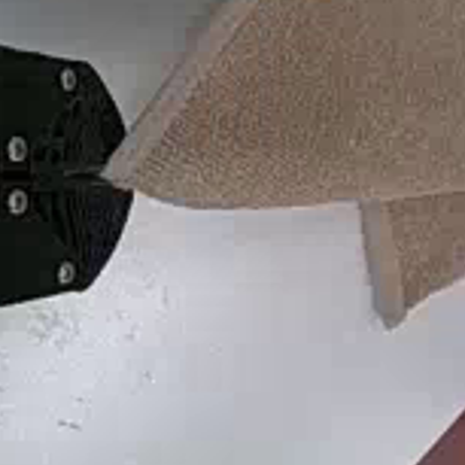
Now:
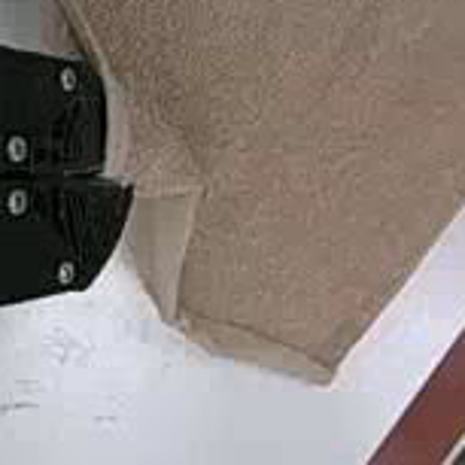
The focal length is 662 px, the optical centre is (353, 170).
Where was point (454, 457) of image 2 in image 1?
out of view
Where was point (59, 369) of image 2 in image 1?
[27, 346]
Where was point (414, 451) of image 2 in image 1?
out of view
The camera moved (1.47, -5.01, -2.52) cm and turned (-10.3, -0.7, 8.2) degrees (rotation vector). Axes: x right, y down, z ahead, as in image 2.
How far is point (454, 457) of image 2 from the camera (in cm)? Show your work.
Match in image 1: out of view, so can't triangulate
Depth by eye: about 293.1 cm
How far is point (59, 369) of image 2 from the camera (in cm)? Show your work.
Match in image 1: (27, 346)
Lens distortion: small
Without the rotation = (27, 346) rotated by (10.3, 0.7, -8.2) degrees = (67, 265)
Parallax in y = 265 - 369 = -104 px
Pixels from centre = 265 - 170 = 95 px
Depth = (focal length * move down - pixels from centre * move ahead) / parallax = (662 * (-5.01) - 95 * (-2.52)) / (-104) = (-3316.62 - (-239.4)) / (-104) = -3077.22 / (-104) = 29.6 cm
